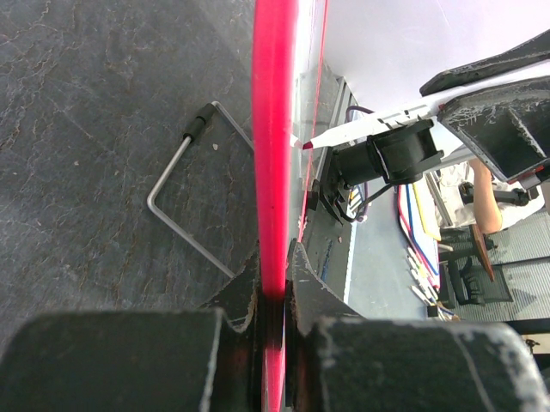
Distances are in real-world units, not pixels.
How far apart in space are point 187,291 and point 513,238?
16.889 ft

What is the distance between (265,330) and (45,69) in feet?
0.71

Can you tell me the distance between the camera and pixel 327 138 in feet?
0.52

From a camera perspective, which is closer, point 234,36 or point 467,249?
point 234,36

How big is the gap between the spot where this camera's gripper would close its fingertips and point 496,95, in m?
0.12

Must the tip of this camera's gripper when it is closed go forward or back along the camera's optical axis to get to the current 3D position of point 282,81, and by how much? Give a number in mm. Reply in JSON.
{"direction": "back", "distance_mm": 96}

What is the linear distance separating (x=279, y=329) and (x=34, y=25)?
0.795 feet

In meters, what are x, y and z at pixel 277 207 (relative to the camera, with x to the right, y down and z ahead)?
(-0.001, 0.000, 0.070)

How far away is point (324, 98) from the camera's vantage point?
24.54 inches

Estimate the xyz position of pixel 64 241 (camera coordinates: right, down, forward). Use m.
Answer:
(-0.123, 0.020, 0.191)

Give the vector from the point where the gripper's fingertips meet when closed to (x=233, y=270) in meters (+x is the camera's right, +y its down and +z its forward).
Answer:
(-0.039, 0.037, 0.149)

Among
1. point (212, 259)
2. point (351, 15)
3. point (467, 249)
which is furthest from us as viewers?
point (467, 249)

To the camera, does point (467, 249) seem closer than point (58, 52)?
No

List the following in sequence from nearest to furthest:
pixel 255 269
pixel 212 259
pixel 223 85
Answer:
1. pixel 255 269
2. pixel 212 259
3. pixel 223 85

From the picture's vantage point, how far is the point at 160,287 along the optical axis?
0.766ft

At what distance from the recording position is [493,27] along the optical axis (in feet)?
2.05

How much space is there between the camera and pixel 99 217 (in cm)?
21.1

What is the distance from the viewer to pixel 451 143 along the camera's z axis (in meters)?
0.47

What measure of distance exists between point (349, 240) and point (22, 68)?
0.44 meters

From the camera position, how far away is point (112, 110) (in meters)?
0.24

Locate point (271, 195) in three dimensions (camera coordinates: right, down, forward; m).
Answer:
(-0.002, -0.002, 0.067)

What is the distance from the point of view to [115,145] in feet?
0.77

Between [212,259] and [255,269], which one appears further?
[212,259]

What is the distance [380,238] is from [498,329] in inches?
25.78

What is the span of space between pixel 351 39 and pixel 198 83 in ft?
1.60

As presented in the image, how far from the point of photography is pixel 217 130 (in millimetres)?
335

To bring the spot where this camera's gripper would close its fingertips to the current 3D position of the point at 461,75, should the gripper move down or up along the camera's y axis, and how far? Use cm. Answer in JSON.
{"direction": "up", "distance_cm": 8.2}
